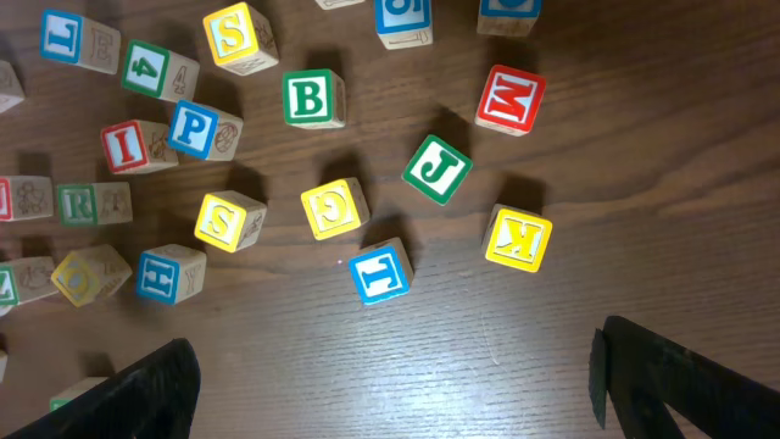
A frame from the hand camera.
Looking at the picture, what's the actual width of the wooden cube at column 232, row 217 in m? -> 0.040
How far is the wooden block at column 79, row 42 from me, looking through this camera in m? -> 0.250
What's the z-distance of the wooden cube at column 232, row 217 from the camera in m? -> 0.247
